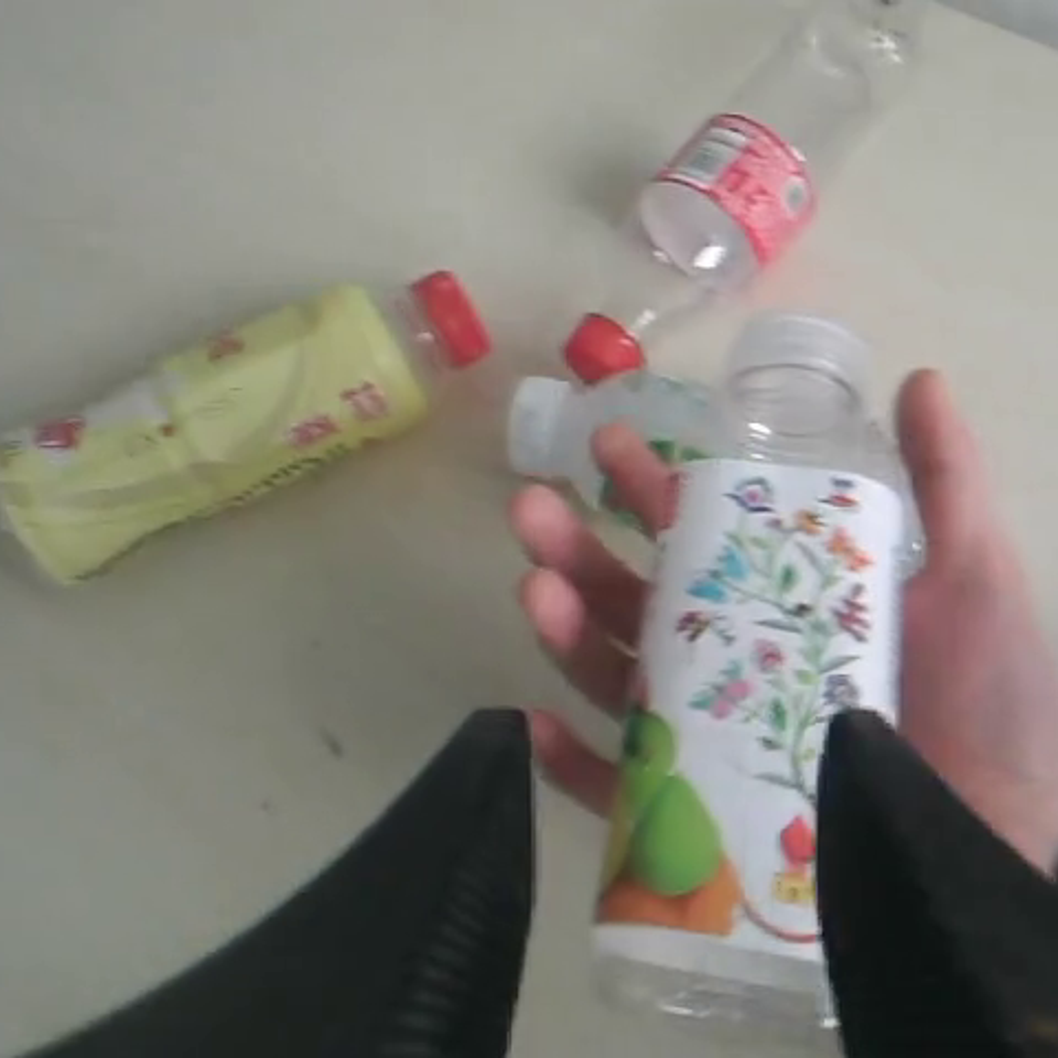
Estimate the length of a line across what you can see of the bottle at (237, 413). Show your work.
True size ≈ 6.5 cm
Edge pixels: (205, 342), (273, 490)
Apparent size = √((273 - 205)² + (490 - 342)²) = 163 px
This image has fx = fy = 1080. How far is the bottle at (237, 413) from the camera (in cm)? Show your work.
Depth = focal length × true size / apparent size = 1080 × 6.5 / 163 = 43.1 cm
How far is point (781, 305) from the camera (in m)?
0.502
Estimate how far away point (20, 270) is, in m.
0.532
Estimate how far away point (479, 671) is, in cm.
43.3
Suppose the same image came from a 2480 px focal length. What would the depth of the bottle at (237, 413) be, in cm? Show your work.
Depth = focal length × true size / apparent size = 2480 × 6.5 / 163 = 98.9 cm
